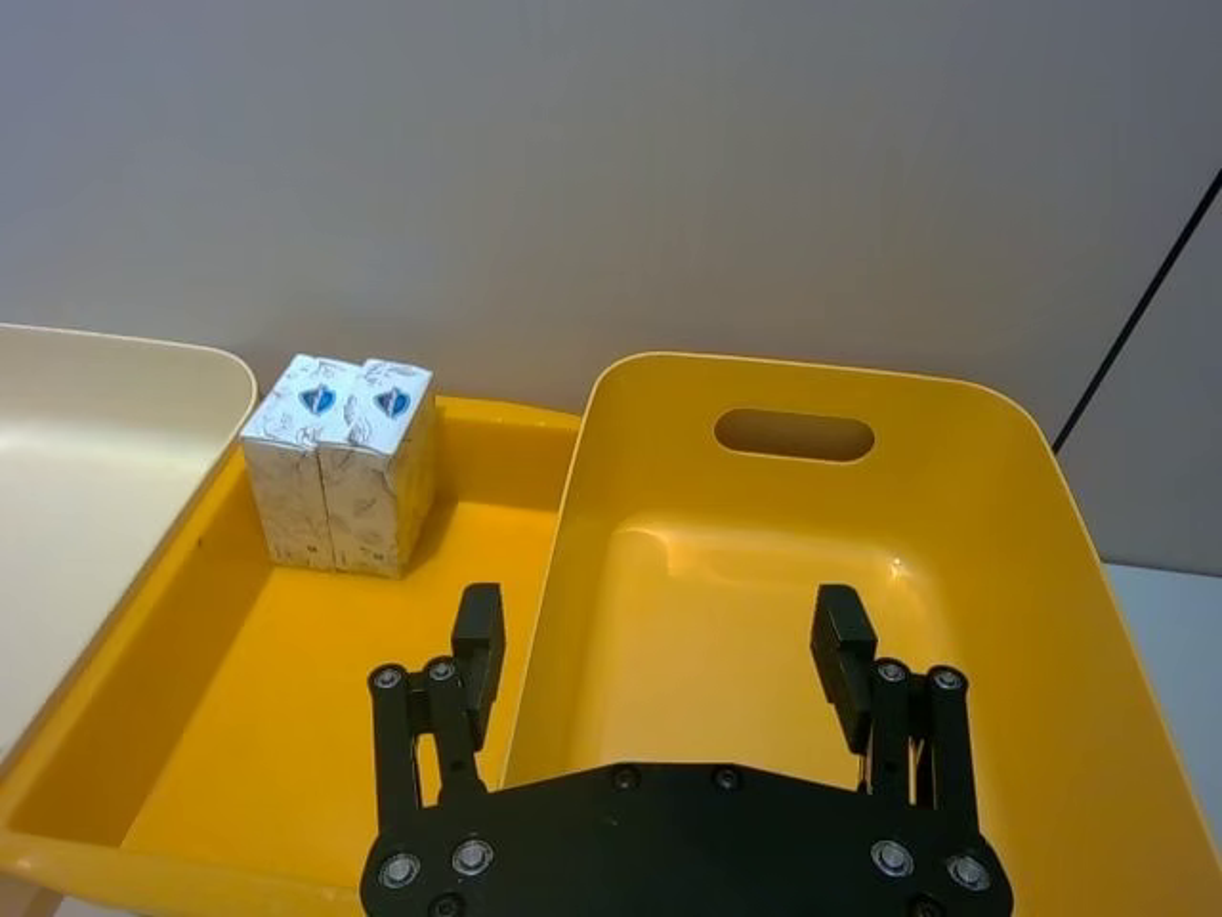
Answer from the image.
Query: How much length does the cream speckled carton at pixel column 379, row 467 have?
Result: Around 112 mm
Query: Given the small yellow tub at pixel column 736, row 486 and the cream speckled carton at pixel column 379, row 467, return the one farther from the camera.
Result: The small yellow tub
